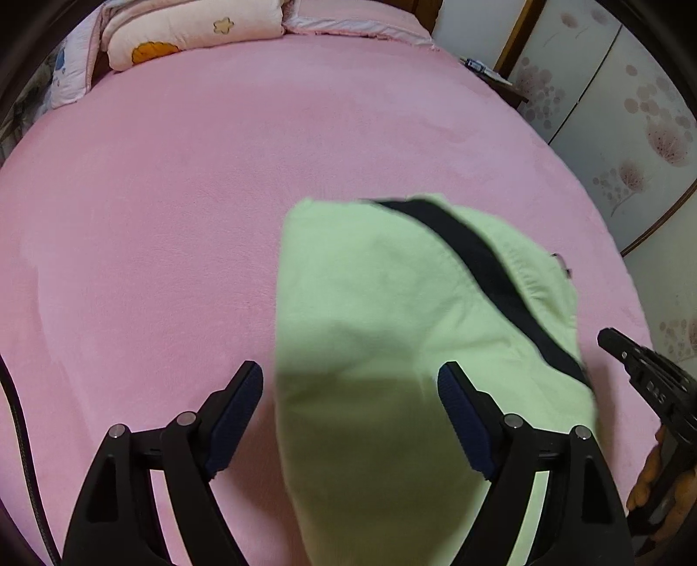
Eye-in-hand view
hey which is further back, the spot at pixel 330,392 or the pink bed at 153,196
pink bed at 153,196
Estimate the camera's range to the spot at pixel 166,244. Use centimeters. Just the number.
17.9
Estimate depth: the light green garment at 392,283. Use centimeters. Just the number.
17.2
